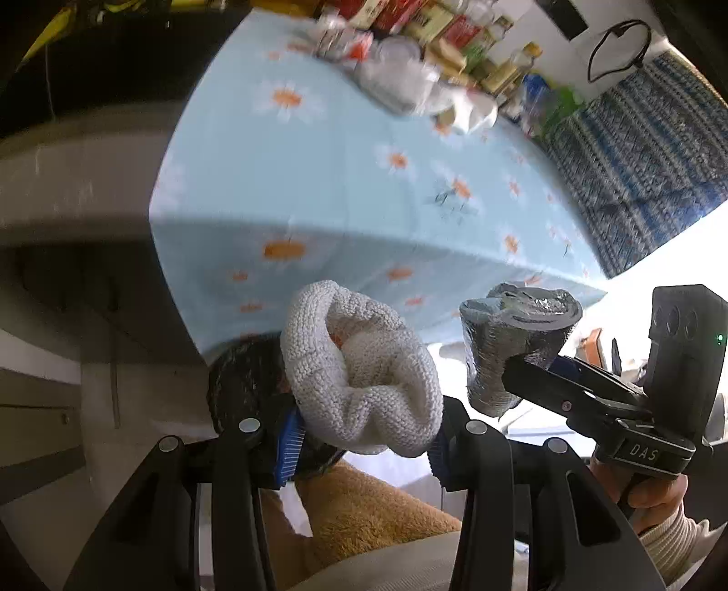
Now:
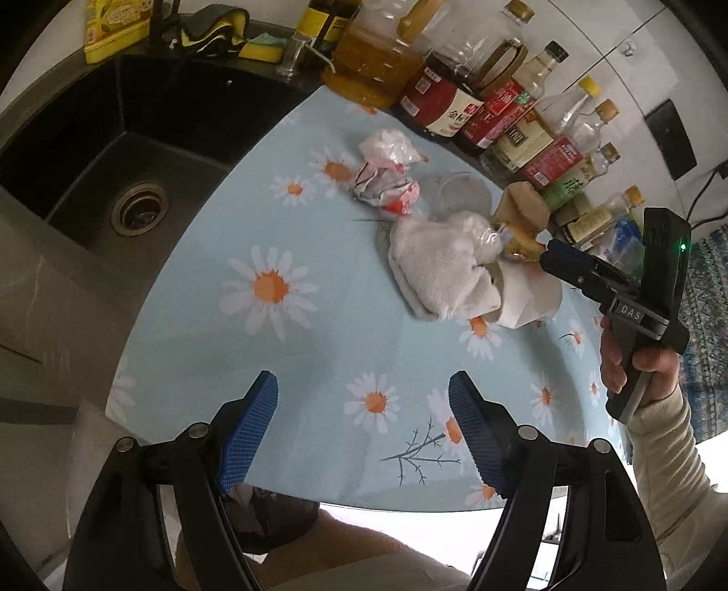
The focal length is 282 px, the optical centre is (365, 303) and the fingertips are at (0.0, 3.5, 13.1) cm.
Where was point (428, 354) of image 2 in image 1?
[416, 138]
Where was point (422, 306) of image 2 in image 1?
[399, 104]
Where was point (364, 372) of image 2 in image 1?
[378, 145]
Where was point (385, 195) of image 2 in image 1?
[347, 47]
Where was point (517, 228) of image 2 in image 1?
[444, 65]
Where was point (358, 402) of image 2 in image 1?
[385, 160]
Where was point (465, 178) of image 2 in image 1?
[394, 39]
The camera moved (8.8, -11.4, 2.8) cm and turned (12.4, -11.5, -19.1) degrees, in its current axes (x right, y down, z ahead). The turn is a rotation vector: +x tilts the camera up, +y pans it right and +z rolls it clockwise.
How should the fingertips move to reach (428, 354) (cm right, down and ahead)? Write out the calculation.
In image 1: (416, 138)
Lens distortion: too large to triangulate
Depth by eye ≈ 21.3 cm
Right of the camera ≈ 5.0 cm
Down from the camera ≈ 4.0 cm
From the fingertips = (right, down, depth) − fingertips = (5.0, 4.0, 21.3) − (0.0, 3.5, 13.1) = (5.0, 0.5, 8.2) cm
Between the fingers? no
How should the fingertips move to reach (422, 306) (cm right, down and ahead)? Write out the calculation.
In image 1: (399, 104)
Lens distortion: too large to triangulate
Depth by eye ≈ 21.1 cm
Right of the camera = (x − centre x) × depth / focal length = (422 − 365) × 21.1 / 282 = 4.3 cm
Down from the camera = (y − centre y) × depth / focal length = (306 − 303) × 21.1 / 282 = 0.2 cm
From the fingertips = (right, down, depth) − fingertips = (4.3, 0.2, 21.1) − (0.0, 3.5, 13.1) = (4.3, -3.3, 8.0) cm
Between the fingers? no
